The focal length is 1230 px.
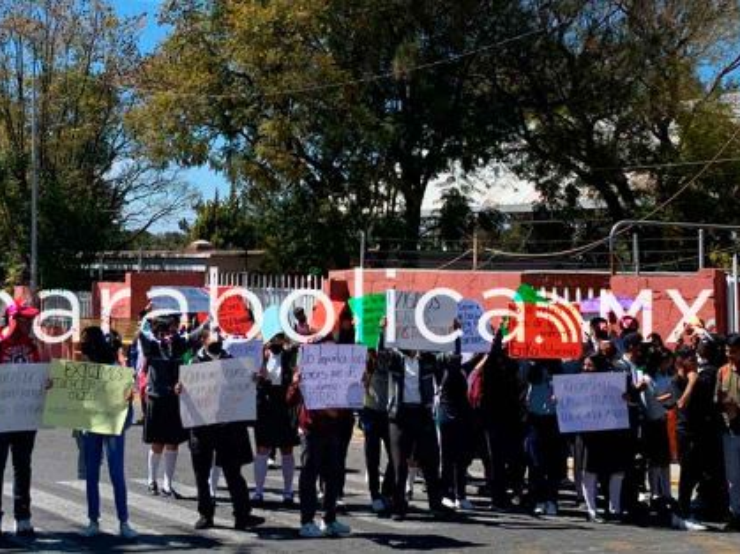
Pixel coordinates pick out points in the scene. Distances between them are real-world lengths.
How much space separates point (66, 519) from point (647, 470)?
212 inches

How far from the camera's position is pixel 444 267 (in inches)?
1043

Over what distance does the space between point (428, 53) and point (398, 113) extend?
160 cm

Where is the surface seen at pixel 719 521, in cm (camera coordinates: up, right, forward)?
(-220, 314, 1108)

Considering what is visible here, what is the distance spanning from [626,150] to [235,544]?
77.4 feet

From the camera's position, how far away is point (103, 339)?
10.0 meters

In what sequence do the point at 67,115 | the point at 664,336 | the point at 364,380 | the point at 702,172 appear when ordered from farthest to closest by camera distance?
the point at 67,115 > the point at 702,172 > the point at 664,336 > the point at 364,380

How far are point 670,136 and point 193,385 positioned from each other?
938 inches

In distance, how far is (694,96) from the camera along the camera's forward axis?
30374mm

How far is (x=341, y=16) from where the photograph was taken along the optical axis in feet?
93.6

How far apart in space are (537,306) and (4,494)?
5505mm

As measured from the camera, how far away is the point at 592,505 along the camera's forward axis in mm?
10961

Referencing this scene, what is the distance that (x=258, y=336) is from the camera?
15121mm

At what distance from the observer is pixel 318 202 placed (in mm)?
30307

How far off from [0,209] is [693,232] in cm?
1938

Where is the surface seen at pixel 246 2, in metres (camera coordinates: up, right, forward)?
(6.39, -2.88, 28.46)

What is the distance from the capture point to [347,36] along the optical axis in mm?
28948

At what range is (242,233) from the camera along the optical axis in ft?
131

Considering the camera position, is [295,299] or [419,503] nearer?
[419,503]

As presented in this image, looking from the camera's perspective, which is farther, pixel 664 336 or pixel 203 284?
pixel 203 284

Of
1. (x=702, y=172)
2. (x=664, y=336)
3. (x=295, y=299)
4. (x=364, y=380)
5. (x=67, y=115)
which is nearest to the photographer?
(x=364, y=380)

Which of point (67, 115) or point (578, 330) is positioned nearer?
point (578, 330)

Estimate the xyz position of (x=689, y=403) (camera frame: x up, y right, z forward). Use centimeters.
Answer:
(-111, 282, 1087)
